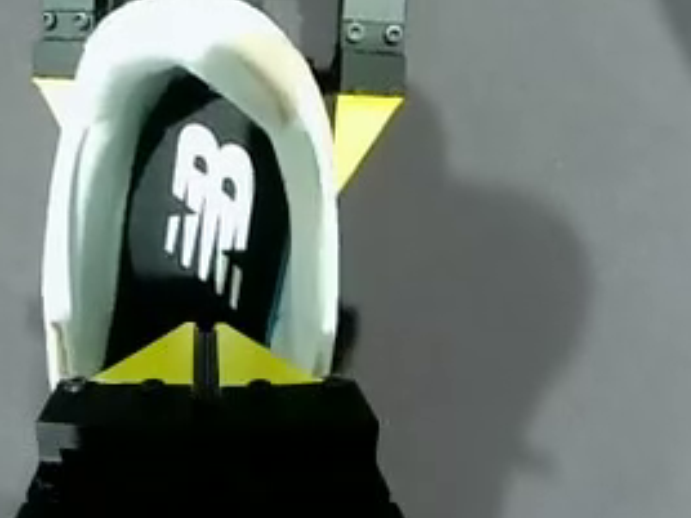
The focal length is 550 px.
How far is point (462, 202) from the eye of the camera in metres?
0.228

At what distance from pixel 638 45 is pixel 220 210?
0.214m

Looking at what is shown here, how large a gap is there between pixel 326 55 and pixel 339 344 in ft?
0.395

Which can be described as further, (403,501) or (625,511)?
(625,511)

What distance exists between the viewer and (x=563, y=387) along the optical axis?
9.83 inches

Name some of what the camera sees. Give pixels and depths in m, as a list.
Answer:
- black insole (199,207): 0.175 m

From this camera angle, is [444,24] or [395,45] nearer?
[395,45]

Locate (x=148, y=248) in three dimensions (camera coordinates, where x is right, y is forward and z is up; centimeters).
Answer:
(-6.6, 17.6, 0.2)

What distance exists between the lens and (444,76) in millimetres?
219

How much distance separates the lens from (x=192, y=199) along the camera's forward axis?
17.4 centimetres

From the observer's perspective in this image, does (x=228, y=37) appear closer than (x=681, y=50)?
Yes

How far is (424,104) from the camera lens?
0.220 m

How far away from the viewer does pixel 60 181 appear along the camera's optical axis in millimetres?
127

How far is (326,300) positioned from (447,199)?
0.354ft

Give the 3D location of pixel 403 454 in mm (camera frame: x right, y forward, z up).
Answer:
(30, 244, -92)

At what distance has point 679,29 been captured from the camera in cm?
23.2

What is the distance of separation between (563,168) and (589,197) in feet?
0.064

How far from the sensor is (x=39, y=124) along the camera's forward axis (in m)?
0.201
